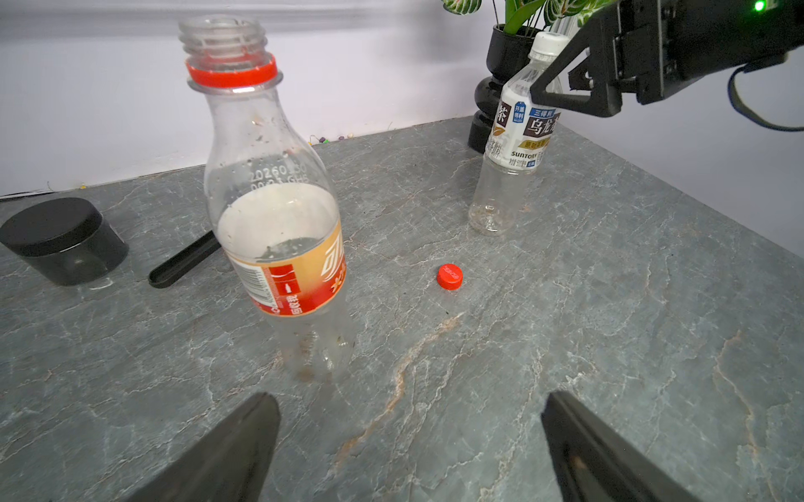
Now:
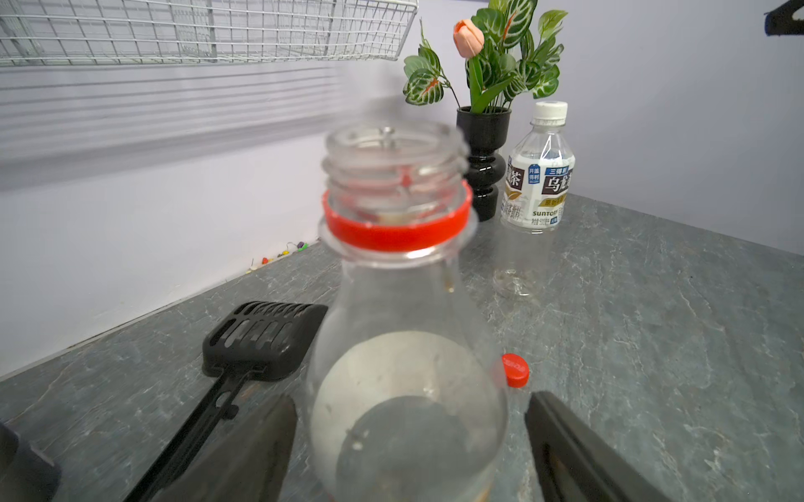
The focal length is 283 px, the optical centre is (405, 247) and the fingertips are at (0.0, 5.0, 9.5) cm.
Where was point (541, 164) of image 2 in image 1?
[527, 102]
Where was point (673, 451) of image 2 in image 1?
[544, 363]
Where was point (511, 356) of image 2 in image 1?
[453, 266]
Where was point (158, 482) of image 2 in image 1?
[178, 266]
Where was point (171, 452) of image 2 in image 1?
[189, 253]
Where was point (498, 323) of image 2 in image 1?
[459, 242]
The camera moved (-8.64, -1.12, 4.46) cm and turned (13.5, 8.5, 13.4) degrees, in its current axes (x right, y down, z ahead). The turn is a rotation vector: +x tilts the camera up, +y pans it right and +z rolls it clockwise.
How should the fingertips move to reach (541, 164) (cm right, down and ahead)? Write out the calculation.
Same point in image 1: (527, 102)
Lens distortion: small
Corrected for the turn = (527, 102) rotated by (-13.5, -8.5, -13.4) degrees = (447, 166)
Disparity in x = 447 - 541 = -94 px
Pixels from centre = 447 - 405 = 42 px
Depth = (focal length * move right - pixels from centre * move ahead) / disparity = (283 * (-8.64) - 42 * 4.46) / (-94) = (-2445.12 - 187.32) / (-94) = -2632.44 / (-94) = 28.0 cm
Right of the camera ≈ 13.5 cm
Down from the camera ≈ -7.8 cm
Offset = (right, down, depth) - fingertips = (13.5, -7.8, 28.0) - (0.0, 5.0, 9.5) = (13.5, -12.8, 18.5) cm
If I closed now, would that point be between the fingertips? no
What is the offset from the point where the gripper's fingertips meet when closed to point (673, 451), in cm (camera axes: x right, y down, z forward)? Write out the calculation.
Same point in image 1: (544, 363)
Lens distortion: small
Corrected for the turn = (544, 363) rotated by (-13.5, -8.5, -13.4) degrees = (539, 404)
Disparity in x = 539 - 673 = -134 px
Pixels from centre = 539 - 405 = 134 px
Depth = (focal length * move right - pixels from centre * move ahead) / disparity = (283 * (-8.64) - 134 * 4.46) / (-134) = (-2445.12 - 597.64) / (-134) = -3042.76 / (-134) = 22.7 cm
Right of the camera ≈ 21.6 cm
Down from the camera ≈ 15.4 cm
Offset = (right, down, depth) - fingertips = (21.6, 15.4, 22.7) - (0.0, 5.0, 9.5) = (21.6, 10.4, 13.2) cm
If I closed now, would that point be between the fingertips? no
